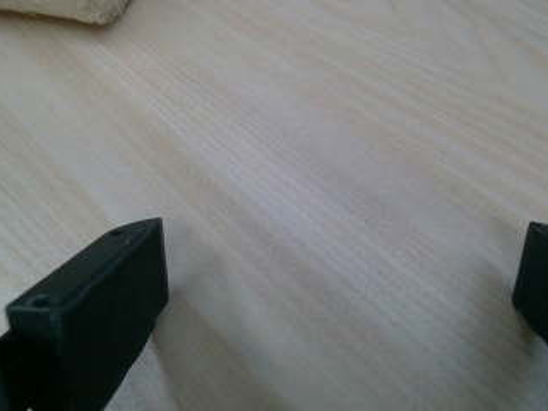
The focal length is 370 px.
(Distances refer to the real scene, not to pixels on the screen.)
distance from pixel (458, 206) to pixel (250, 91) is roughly 7.9 cm
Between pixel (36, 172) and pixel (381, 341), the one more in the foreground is pixel (381, 341).
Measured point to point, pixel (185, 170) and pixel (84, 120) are 4.3 cm apart.
